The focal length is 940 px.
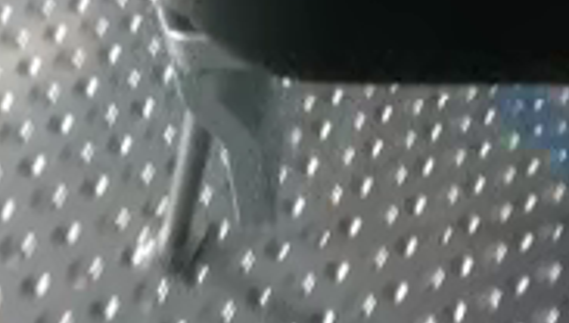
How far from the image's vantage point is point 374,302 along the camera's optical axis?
294 mm

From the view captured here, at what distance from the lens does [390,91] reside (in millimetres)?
365

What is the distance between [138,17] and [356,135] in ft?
0.309

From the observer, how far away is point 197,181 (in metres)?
0.269

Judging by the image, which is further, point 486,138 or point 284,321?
point 486,138

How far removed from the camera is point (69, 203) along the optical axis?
0.296m

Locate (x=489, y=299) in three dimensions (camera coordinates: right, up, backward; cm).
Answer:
(6.7, -4.6, -30.6)

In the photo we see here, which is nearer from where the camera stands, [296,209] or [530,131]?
[296,209]

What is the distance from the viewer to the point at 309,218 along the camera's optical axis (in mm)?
311

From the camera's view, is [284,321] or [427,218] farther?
[427,218]

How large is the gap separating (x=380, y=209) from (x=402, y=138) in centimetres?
3.8

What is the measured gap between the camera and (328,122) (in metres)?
0.346

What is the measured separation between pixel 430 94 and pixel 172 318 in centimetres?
14.8

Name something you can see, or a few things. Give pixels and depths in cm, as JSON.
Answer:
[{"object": "upright post", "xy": [188, 197], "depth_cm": 27.3}]

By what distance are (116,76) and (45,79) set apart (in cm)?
2.4

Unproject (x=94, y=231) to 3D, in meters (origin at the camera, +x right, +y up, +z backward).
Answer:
(-0.056, -0.021, -0.290)

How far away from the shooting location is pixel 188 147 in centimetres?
26.0

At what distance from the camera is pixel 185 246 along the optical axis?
28.9 centimetres
